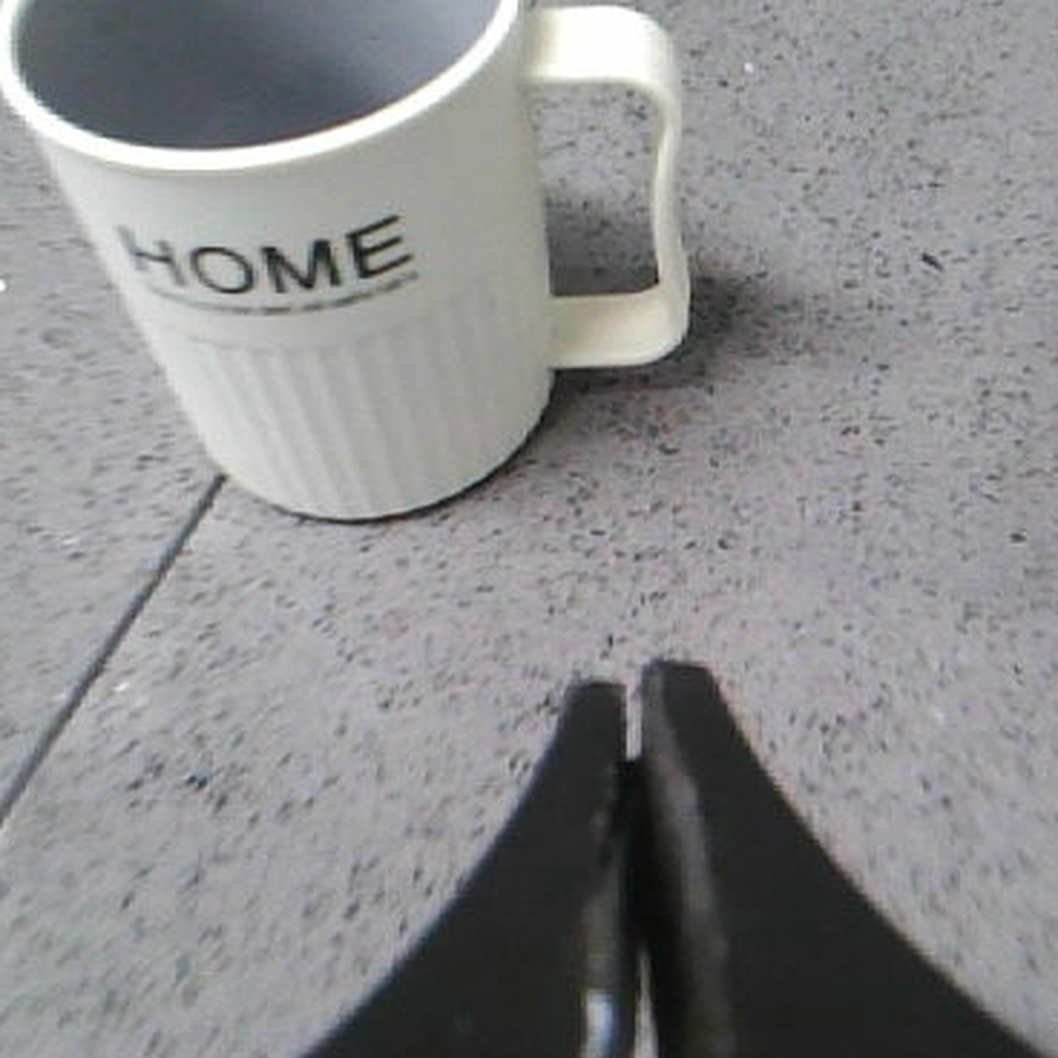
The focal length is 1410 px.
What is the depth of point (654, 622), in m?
0.260
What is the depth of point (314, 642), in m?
0.261
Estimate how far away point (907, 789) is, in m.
0.237
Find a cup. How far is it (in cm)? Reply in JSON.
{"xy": [268, 64], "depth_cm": 26.3}
